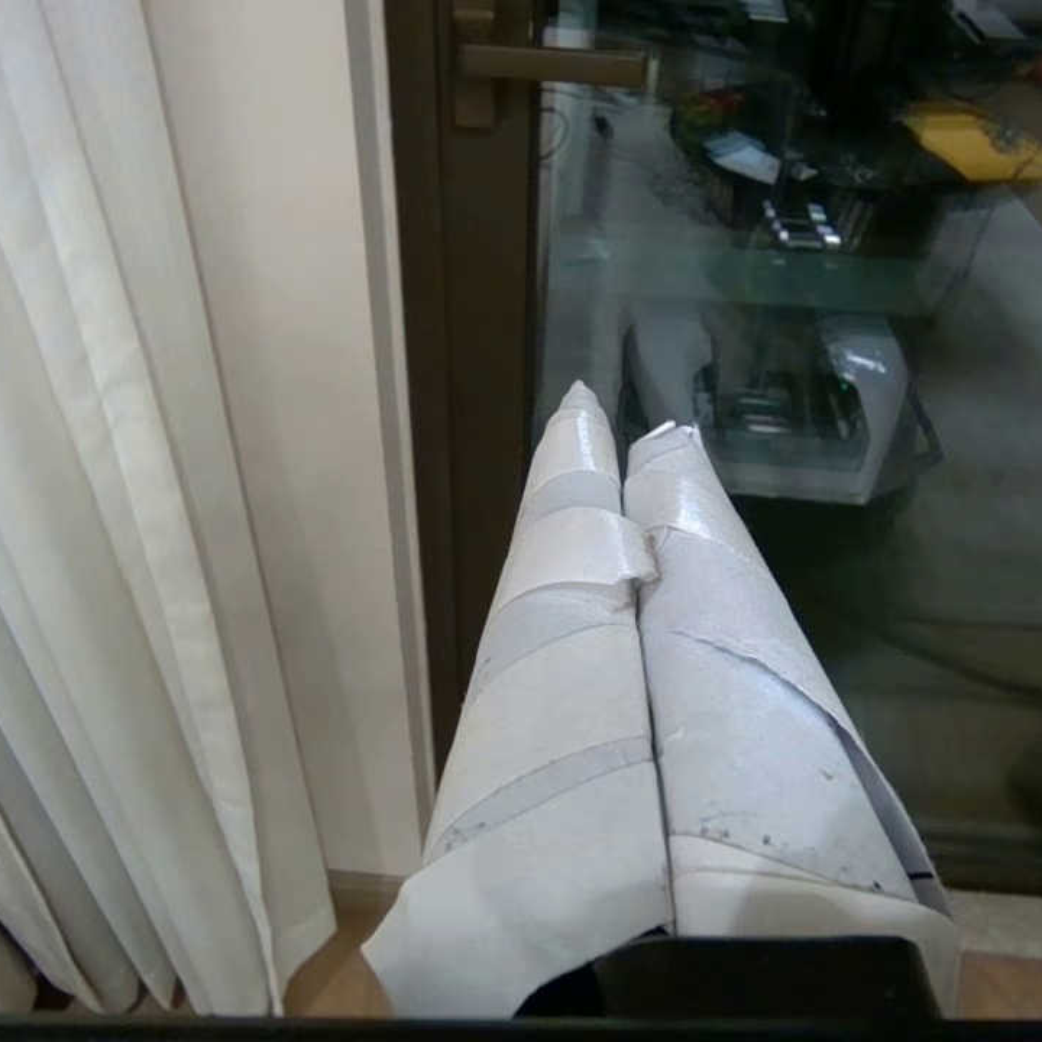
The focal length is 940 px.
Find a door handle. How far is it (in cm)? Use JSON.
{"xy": [488, 62], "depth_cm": 57.3}
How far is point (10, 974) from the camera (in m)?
0.956
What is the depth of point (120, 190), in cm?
52.4
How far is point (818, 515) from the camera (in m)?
0.896
